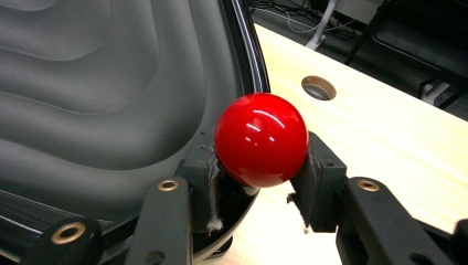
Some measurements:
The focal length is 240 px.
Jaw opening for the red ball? 33 millimeters or so.
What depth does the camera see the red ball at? Its depth is about 80 millimeters.
